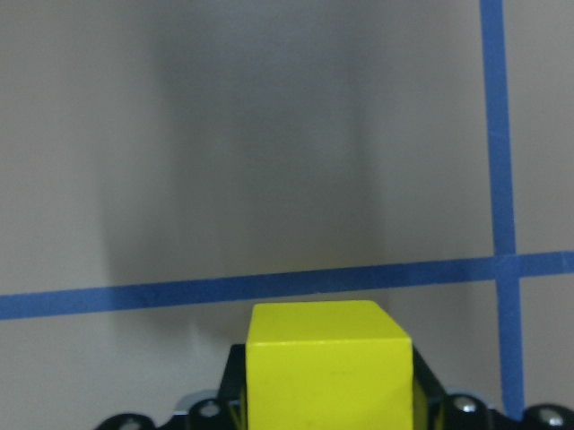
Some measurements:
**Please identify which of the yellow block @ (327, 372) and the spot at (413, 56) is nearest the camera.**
the yellow block @ (327, 372)

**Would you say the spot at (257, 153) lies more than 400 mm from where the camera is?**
no

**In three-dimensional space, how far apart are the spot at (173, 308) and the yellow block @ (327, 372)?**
75 mm

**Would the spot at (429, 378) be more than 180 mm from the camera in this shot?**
no

